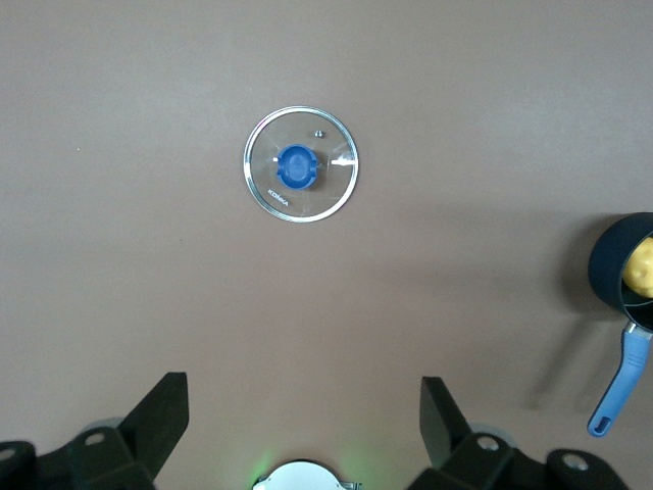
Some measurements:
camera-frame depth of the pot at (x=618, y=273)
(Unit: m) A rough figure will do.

It's 0.54 m away.

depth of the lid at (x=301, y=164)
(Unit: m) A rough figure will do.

It's 0.54 m away.

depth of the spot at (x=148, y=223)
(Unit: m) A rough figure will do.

It's 0.63 m away.

